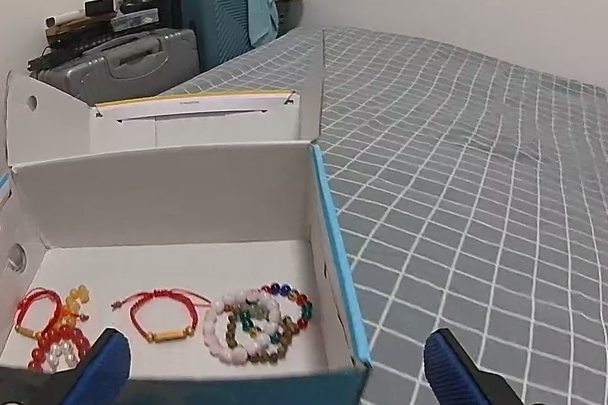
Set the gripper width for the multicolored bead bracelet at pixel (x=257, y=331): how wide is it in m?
~0.094 m
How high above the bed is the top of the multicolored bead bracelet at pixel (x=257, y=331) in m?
~0.017 m
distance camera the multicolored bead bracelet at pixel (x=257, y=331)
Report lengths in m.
~0.321 m
